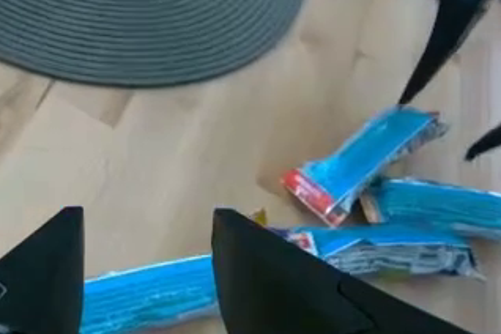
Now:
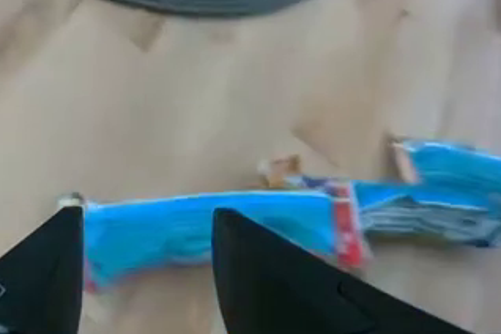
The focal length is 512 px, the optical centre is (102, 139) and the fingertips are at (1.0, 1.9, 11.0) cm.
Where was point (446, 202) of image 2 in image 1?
[403, 241]
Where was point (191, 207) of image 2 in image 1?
[163, 274]
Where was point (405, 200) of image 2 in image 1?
[363, 244]
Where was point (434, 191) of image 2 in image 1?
[391, 231]
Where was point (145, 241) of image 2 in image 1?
[123, 310]
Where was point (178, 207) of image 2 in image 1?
[151, 275]
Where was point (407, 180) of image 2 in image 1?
[371, 220]
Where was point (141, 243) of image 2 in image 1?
[119, 312]
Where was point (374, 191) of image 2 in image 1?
[332, 239]
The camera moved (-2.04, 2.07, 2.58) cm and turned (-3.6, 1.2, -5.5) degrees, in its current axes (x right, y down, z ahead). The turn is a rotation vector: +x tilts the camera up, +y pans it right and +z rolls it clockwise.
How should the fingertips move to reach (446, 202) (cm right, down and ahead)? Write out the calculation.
In image 1: (403, 241)
Lens distortion: small
Corrected for the turn = (403, 241) rotated by (3.6, -1.2, 5.5) degrees = (376, 234)
Shift in x = 376 - 446 = -70 px
Pixels from centre = 376 - 102 = 274 px
Depth = (focal length * move right - pixels from centre * move ahead) / shift = (512 * (-2.04) - 274 * 2.58) / (-70) = (-1044.48 - 706.92) / (-70) = -1751.4 / (-70) = 25.0 cm
Right of the camera: about 17.0 cm
Down from the camera: about 3.1 cm
Offset = (right, down, depth) - fingertips = (17.0, 3.1, 25.0) - (1.0, 1.9, 11.0) = (16.0, 1.2, 14.0) cm
Between the fingers? no
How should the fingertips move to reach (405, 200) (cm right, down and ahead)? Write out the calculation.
In image 1: (363, 244)
Lens distortion: small
Corrected for the turn = (363, 244) rotated by (3.6, -1.2, 5.5) degrees = (337, 233)
Shift in x = 337 - 405 = -68 px
Pixels from centre = 337 - 102 = 235 px
Depth = (focal length * move right - pixels from centre * move ahead) / shift = (512 * (-2.04) - 235 * 2.58) / (-68) = (-1044.48 - 606.3) / (-68) = -1650.78 / (-68) = 24.3 cm
Right of the camera: about 14.6 cm
Down from the camera: about 2.9 cm
Offset = (right, down, depth) - fingertips = (14.6, 2.9, 24.3) - (1.0, 1.9, 11.0) = (13.6, 1.0, 13.3) cm
Between the fingers? no
